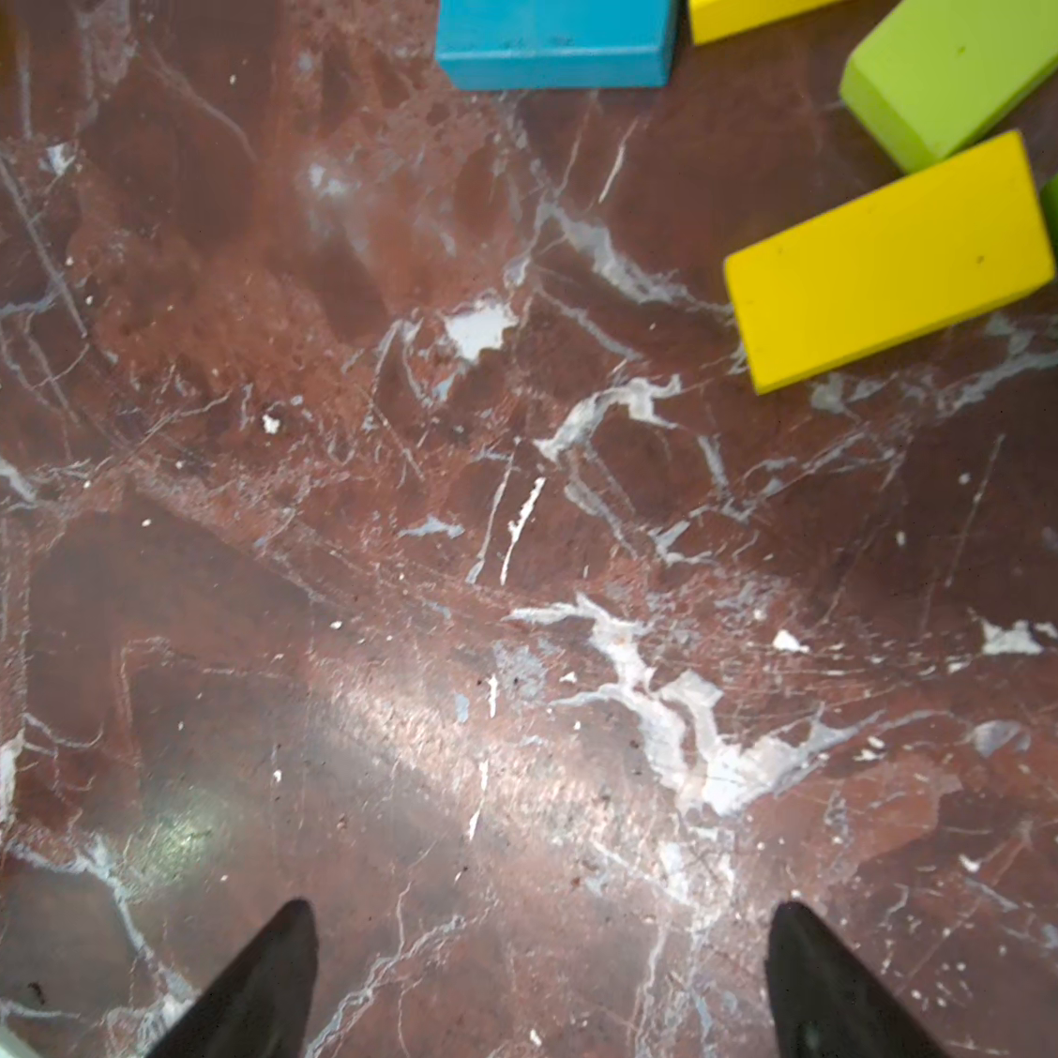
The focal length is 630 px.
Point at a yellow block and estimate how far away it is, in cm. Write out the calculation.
Pixel: (931, 251)
Opposite edges: (861, 199), (918, 336)
Size in the image = sqrt((918 - 861)^2 + (336 - 199)^2) = 148 px
Physical size: about 3.1 cm
Depth = focal length * physical size / size in the image = 630 * 3.1 / 148 = 13.2 cm
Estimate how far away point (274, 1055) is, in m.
0.080
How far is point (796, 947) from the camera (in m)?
0.085
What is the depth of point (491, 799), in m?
0.200
